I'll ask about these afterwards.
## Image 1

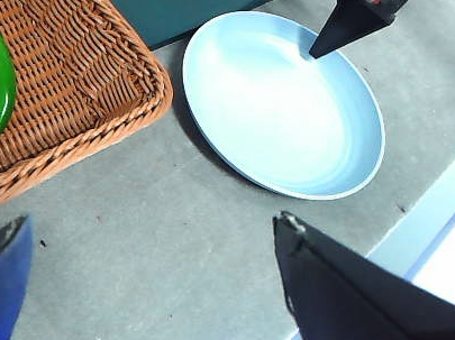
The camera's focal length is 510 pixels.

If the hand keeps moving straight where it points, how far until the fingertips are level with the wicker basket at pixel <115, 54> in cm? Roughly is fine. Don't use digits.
twenty-six centimetres
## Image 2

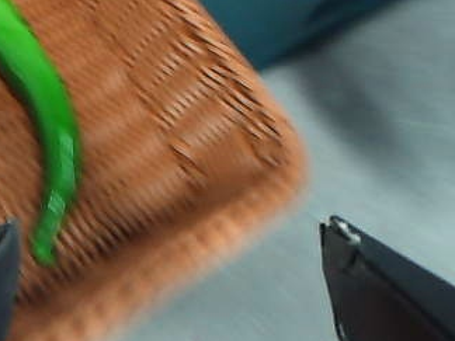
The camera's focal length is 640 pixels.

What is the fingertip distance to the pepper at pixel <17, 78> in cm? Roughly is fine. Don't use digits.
twenty-two centimetres
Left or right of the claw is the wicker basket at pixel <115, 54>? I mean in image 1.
left
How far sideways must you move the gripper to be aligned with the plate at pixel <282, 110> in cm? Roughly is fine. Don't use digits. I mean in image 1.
twelve centimetres to the right
